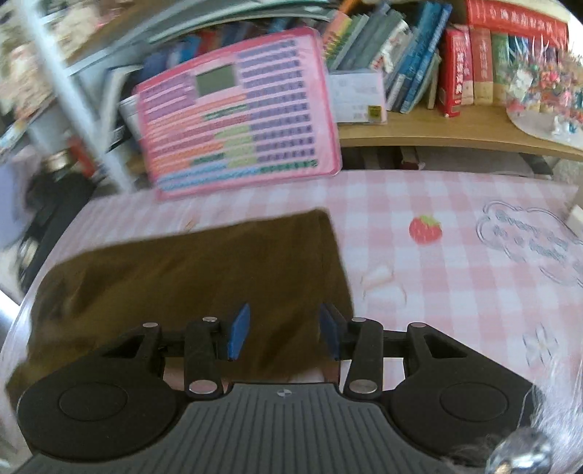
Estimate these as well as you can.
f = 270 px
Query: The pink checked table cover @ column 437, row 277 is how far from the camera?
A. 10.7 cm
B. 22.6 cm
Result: B.
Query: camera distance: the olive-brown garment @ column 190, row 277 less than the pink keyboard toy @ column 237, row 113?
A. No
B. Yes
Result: B.
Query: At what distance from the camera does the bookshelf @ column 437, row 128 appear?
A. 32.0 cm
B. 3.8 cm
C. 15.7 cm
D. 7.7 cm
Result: A.
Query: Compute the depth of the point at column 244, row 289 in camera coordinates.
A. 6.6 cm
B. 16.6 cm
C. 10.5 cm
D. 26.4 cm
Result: D.
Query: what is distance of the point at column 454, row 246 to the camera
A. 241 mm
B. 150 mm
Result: A.
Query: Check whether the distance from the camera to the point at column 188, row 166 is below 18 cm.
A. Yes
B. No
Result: B.
